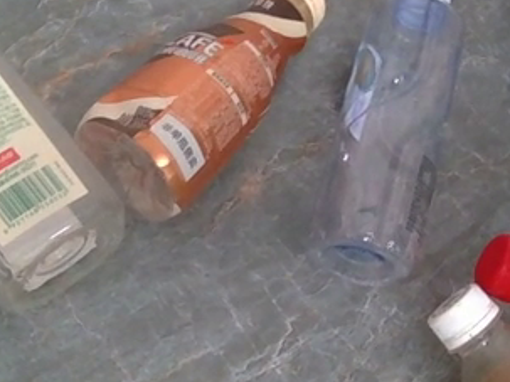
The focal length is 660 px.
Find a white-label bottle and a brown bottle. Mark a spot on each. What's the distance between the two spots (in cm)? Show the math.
White-label bottle: pixel (27, 212), depth ≈ 24.0 cm
Brown bottle: pixel (167, 128), depth ≈ 27.3 cm
Offset in the image plane ≈ 5.8 cm
Depth offset = 27.3 - 24.0 = 3.3 cm
Total distance = √(offset in the image plane² + depth offset²) = √(5.8² + 3.3²) = 6.7 cm
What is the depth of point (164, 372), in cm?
29.9
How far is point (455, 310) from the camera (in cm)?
30.1
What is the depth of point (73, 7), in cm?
35.6
